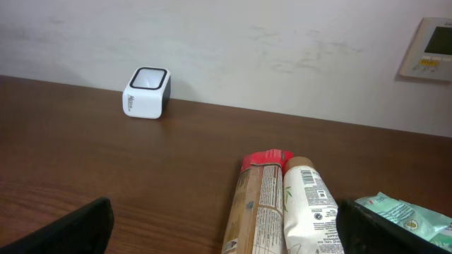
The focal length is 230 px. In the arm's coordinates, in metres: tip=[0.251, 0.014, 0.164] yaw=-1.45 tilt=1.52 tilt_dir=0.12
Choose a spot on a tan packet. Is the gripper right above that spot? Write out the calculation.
Tan packet: at (258, 211)
Going straight down, the gripper lands: below the picture
Gap right in the picture ≈ 0.047 m
Gap up in the picture ≈ 0.115 m
Picture right, in the arm's axes = (cos(yaw), sin(yaw)) = (cos(-1.45), sin(-1.45)) = (0.121, -0.993)
Picture up, in the arm's axes = (-sin(yaw), cos(yaw)) = (0.993, 0.121)
Move = gap right × picture right + gap up × picture up = 0.047 × (0.121, -0.993) + 0.115 × (0.993, 0.121) = (0.120, -0.033) m
Target = tip + move = (0.251, 0.014) + (0.120, -0.033) = (0.371, -0.019) m
Distance to move = √(0.120² + (-0.033)²) = 0.124 m
Lined up (within 0.02 m)? 0.124 ≥ 0.02, so no
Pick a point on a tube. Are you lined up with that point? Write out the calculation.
Tube: at (309, 207)
Going straight down, the gripper lands: below the picture
Gap right in the picture ≈ 0.097 m
Gap up in the picture ≈ 0.105 m
Picture right, in the arm's axes = (cos(yaw), sin(yaw)) = (cos(-1.45), sin(-1.45)) = (0.121, -0.993)
Picture up, in the arm's axes = (-sin(yaw), cos(yaw)) = (0.993, 0.121)
Move = gap right × picture right + gap up × picture up = 0.097 × (0.121, -0.993) + 0.105 × (0.993, 0.121) = (0.116, -0.084) m
Target = tip + move = (0.251, 0.014) + (0.116, -0.084) = (0.367, -0.070) m
Distance to move = √(0.116² + (-0.084)²) = 0.143 m
Lined up (within 0.02 m)? 0.143 ≥ 0.02, so no
